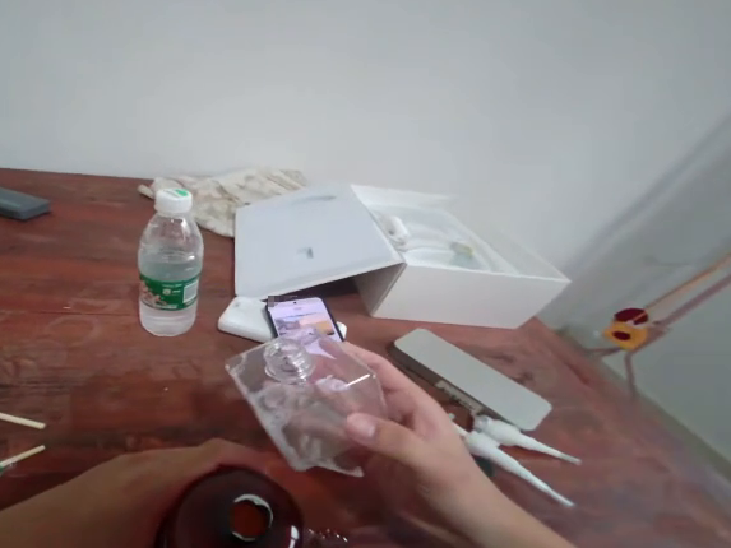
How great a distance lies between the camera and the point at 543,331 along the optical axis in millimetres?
693

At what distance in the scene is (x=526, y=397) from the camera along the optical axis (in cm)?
48.7

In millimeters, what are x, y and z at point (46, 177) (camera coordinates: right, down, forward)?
(-634, -262, 656)

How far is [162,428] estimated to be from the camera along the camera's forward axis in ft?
1.069

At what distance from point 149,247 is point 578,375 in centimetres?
55.2

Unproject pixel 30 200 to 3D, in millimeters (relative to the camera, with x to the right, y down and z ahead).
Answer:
(-564, -168, 547)

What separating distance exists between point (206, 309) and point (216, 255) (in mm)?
148

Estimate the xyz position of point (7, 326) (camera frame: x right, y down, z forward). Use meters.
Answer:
(-0.384, 0.078, 0.343)

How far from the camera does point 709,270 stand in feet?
4.169

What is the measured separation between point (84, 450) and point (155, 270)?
21.3cm

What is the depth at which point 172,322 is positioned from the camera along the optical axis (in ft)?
1.361

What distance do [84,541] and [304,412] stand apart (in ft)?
0.479

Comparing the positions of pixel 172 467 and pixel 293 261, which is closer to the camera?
pixel 172 467

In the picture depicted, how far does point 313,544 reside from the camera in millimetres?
301

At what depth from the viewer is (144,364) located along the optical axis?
374mm

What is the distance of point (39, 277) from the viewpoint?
0.426 m

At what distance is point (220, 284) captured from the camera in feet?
1.721

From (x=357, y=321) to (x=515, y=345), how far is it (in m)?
0.222

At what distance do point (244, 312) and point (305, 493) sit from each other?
236 millimetres
